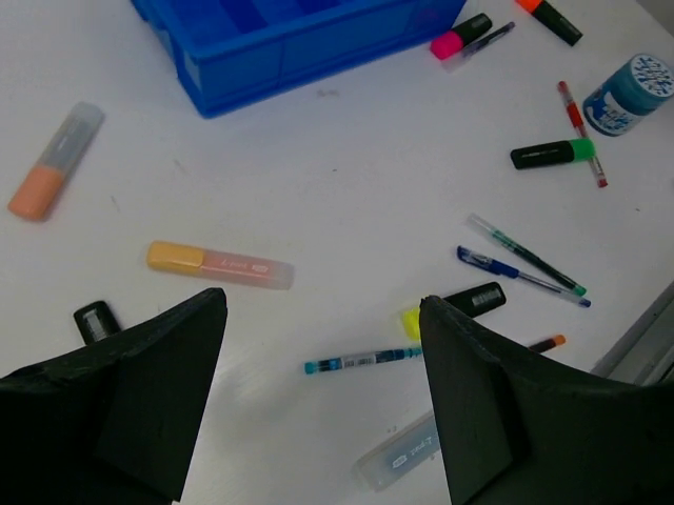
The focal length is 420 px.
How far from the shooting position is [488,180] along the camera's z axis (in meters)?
0.448

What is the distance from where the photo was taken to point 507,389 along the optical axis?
7.5 cm

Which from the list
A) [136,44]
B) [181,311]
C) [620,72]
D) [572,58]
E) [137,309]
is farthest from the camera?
[572,58]

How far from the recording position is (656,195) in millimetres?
497

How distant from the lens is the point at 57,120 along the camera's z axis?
1.209ft

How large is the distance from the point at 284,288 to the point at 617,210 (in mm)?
396

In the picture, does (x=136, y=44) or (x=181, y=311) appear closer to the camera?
(x=181, y=311)

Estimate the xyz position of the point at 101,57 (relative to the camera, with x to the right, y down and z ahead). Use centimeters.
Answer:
(-23.0, -19.5, 40.1)

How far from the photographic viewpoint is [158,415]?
9.8 centimetres

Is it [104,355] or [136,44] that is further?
[136,44]

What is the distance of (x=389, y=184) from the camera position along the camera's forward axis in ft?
1.374

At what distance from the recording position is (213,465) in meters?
0.301

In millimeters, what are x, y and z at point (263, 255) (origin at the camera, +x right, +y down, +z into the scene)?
(-64, -1, 365)

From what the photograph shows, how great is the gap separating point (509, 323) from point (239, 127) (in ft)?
1.059

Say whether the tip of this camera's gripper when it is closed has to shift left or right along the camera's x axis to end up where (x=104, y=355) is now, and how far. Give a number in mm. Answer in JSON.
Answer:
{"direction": "left", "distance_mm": 43}

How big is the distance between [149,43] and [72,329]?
0.962ft

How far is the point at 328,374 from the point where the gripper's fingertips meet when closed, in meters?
0.208

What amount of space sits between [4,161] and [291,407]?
31.6 centimetres

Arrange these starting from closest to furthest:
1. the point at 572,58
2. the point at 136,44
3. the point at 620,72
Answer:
the point at 136,44 → the point at 620,72 → the point at 572,58

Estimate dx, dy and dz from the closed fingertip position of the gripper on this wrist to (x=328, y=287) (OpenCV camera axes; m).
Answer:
(-0.002, 0.011, 0.218)

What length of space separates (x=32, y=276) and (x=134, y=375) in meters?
0.304

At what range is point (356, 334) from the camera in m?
0.359

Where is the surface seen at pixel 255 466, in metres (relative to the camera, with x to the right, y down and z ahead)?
(-0.061, 0.157, 0.307)

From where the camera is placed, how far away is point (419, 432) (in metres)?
0.334

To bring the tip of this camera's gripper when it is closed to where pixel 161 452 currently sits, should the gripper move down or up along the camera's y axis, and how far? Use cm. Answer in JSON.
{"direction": "down", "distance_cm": 3.1}

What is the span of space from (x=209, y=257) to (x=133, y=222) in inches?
2.92

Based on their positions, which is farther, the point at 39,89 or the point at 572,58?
the point at 572,58
